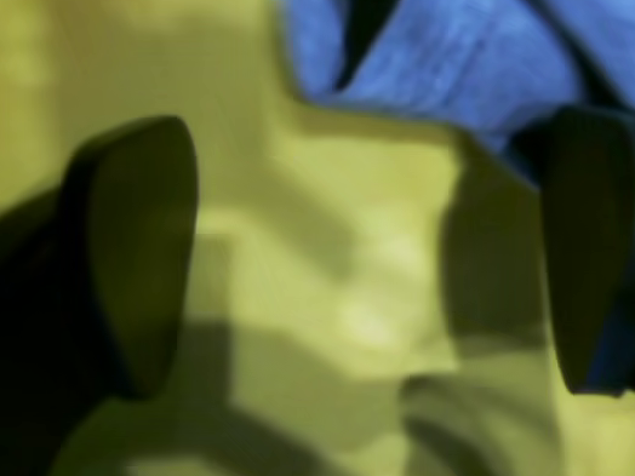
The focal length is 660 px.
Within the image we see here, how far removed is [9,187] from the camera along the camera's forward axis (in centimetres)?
12.2

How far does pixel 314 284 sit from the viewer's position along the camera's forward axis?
0.125 m

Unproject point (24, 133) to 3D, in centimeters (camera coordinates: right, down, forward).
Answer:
(-5.1, -1.9, 12.2)

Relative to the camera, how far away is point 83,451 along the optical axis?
4.99 inches

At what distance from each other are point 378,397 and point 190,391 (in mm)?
35

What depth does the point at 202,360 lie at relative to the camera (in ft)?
0.413

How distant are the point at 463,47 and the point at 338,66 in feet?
0.078

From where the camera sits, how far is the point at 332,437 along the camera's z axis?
12.8 cm

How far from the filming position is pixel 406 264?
12.5cm

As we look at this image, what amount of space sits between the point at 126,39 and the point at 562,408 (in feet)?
0.355

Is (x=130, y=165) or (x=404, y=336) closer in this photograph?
(x=130, y=165)

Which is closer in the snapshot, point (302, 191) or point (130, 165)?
point (130, 165)

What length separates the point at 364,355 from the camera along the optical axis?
0.127 m

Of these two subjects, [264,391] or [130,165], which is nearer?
[130,165]

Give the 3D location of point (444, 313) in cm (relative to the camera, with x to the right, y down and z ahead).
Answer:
(2.5, 1.4, 12.6)

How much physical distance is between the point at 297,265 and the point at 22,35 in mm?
63

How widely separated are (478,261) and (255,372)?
4.7cm

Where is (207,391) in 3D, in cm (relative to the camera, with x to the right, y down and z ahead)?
(-2.0, 2.8, 12.6)

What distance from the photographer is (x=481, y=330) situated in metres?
0.126

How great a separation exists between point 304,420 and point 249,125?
0.057 meters

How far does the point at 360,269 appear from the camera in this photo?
0.125 m
